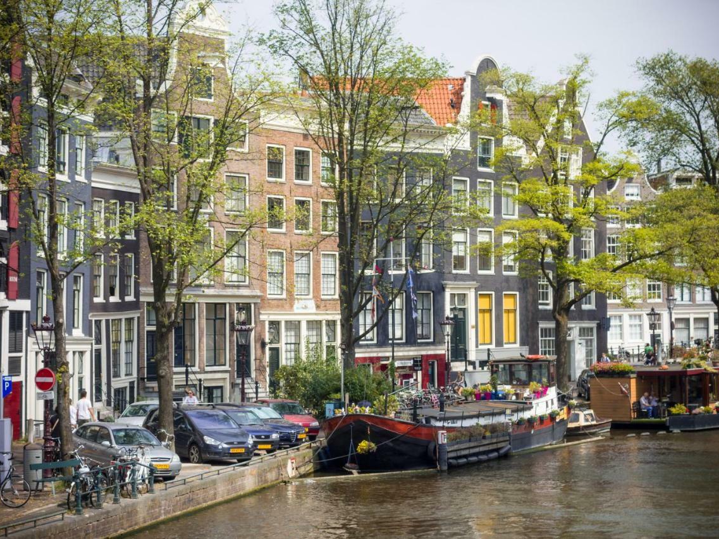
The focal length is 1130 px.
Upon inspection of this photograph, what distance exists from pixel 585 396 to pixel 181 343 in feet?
69.4

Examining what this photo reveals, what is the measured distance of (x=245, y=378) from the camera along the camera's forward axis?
168ft

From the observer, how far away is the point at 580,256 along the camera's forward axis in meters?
68.1

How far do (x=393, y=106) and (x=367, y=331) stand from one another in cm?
866

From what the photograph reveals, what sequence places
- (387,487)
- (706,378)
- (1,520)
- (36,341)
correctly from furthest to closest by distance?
(706,378) → (36,341) → (387,487) → (1,520)

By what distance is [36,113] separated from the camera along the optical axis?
4111 cm

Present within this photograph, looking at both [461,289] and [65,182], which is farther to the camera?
[461,289]

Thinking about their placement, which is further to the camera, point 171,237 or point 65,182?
point 65,182

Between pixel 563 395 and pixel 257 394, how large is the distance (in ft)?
43.0

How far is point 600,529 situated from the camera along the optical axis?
25.8 metres

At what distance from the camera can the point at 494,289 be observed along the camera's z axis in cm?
6281

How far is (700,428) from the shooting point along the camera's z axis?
49.3m

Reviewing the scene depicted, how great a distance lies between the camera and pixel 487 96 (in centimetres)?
6184

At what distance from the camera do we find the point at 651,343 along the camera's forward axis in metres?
78.6

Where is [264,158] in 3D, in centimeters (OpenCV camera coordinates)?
(-434, -509, 5192)

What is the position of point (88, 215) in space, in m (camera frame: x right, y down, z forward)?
(-6.56, -1.32, 27.50)

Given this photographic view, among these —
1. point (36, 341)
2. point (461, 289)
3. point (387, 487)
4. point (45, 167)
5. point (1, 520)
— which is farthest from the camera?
point (461, 289)

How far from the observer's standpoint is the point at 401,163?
44862 millimetres

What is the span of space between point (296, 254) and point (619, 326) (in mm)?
32058

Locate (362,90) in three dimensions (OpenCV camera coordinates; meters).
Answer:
(0.12, -6.91, 43.78)

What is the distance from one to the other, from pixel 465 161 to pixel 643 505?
1302 inches

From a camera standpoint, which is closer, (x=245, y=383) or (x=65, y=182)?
(x=65, y=182)

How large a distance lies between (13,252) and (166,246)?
31.1ft
